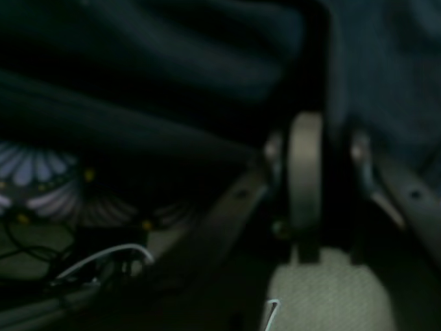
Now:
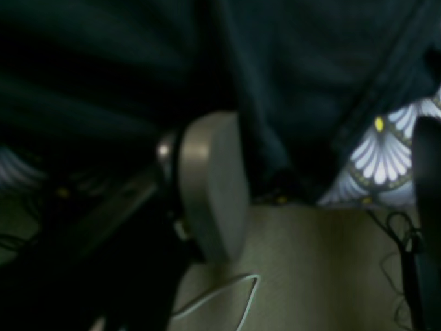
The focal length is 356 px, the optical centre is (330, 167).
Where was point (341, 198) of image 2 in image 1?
hidden
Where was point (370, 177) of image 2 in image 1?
hidden
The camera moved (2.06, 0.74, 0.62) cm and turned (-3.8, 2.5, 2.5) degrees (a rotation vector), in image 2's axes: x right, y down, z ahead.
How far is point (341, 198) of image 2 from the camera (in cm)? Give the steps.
Match in image 1: hidden, so can't triangulate
Depth ≈ 15.2 cm
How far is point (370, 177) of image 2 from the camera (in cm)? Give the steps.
Match in image 1: hidden, so can't triangulate
Depth ≈ 14.9 cm
